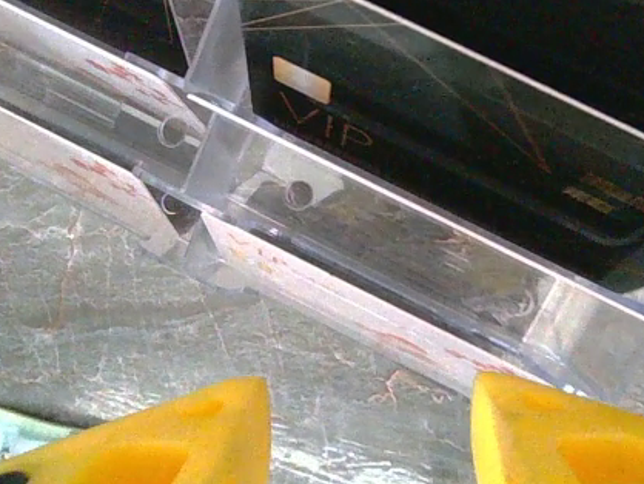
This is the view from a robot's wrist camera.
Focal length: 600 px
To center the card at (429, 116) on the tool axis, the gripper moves 1cm right and 4cm up.
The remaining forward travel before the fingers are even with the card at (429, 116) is 2cm.
